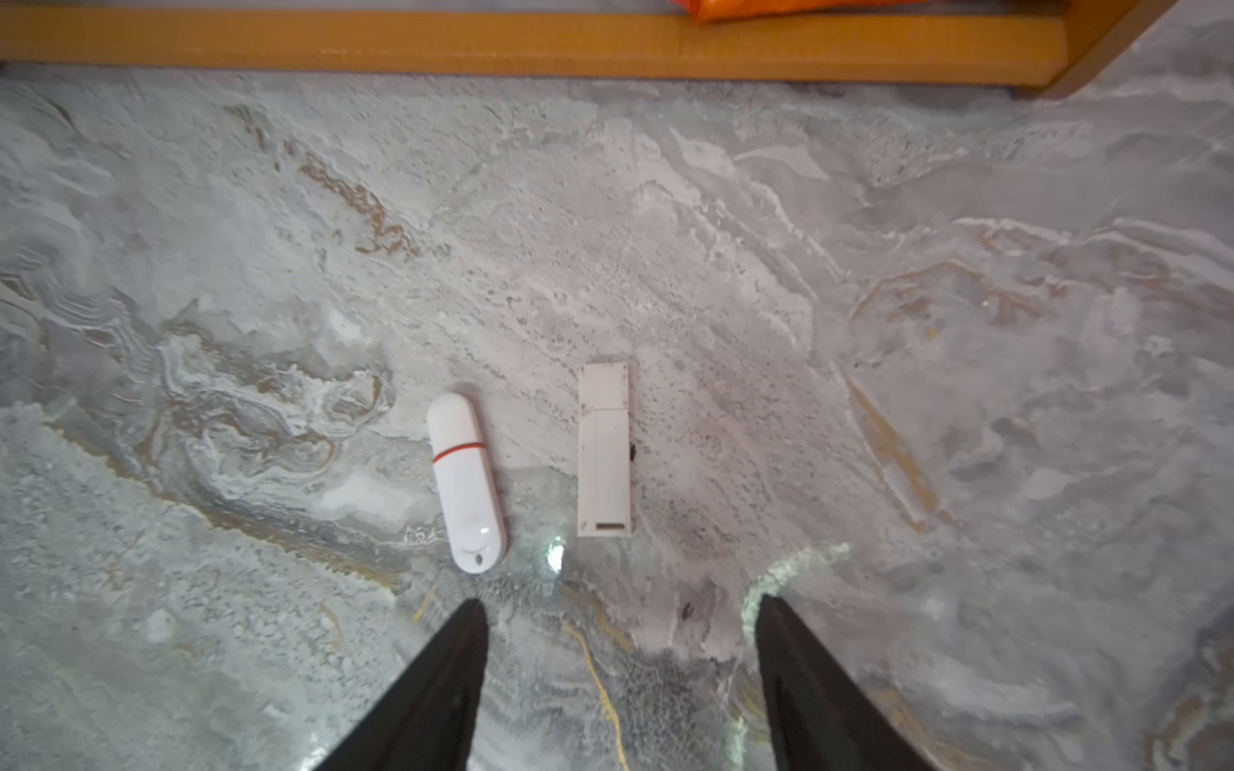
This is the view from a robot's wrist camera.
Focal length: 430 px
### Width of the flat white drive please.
19 mm

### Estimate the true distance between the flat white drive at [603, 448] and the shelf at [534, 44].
147 mm

